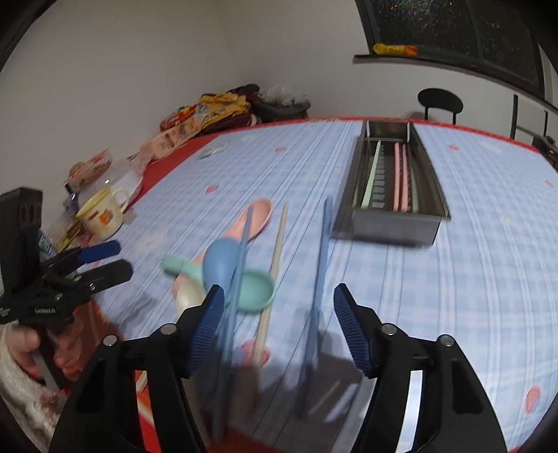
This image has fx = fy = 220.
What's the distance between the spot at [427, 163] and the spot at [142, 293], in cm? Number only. 37.8
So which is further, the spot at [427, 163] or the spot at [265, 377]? spot at [427, 163]
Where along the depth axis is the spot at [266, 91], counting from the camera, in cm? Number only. 99.1
